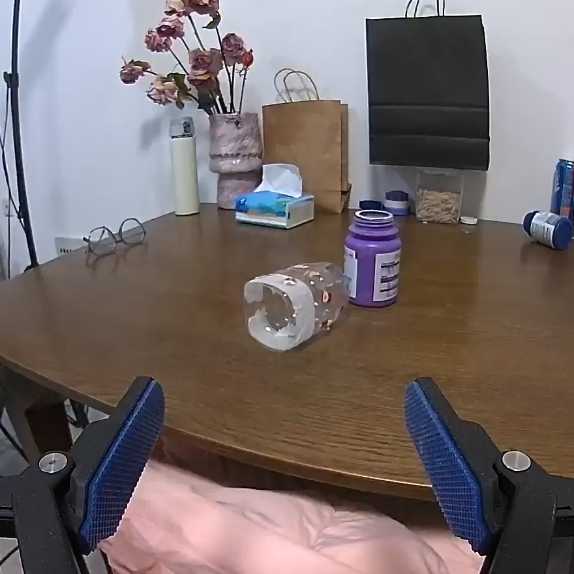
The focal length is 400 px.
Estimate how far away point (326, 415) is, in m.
0.278
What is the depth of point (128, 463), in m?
0.081
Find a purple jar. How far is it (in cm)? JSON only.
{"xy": [372, 259], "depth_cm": 42.3}
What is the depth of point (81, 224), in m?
1.384
